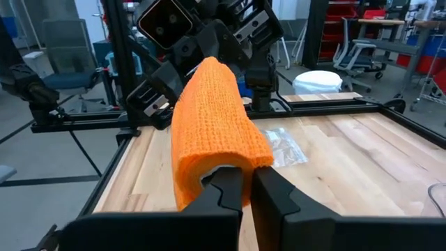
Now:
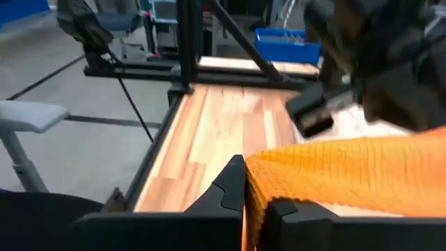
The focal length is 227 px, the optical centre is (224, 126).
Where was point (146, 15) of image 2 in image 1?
[104, 71]
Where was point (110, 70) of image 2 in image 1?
[59, 125]
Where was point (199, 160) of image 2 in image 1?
[141, 191]
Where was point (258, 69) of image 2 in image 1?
hidden
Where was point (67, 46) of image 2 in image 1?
[21, 108]
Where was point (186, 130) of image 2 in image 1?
[131, 167]
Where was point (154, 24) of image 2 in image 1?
[113, 79]
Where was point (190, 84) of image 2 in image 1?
[138, 128]
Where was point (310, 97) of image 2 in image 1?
moved
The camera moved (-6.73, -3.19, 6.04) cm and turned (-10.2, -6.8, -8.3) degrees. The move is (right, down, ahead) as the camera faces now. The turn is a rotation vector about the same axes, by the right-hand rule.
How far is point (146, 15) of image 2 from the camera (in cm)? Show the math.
Match in image 1: (104, 71)
Lens distortion: small
With the camera's turn undone = (104, 71) rotated by (10.2, 6.8, 8.3) degrees = (142, 15)
Parallax in x = 142 - 146 = -4 px, too small to triangulate
Depth ≈ 218.1 cm
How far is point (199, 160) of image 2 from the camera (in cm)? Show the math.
Match in image 1: (141, 191)
Lens distortion: small
With the camera's turn undone = (141, 191) rotated by (10.2, 6.8, 8.3) degrees = (167, 138)
Parallax in x = 167 - 199 = -32 px
Pixels from centre = 167 - 224 = -57 px
Depth = (focal length × move right - pixels from centre × move ahead) / parallax = (227 × (-6.73) - (-57) × 6.04) / (-32) = (-1527.71 - (-344.28)) / (-32) = -1183.43 / (-32) = 37.0 cm
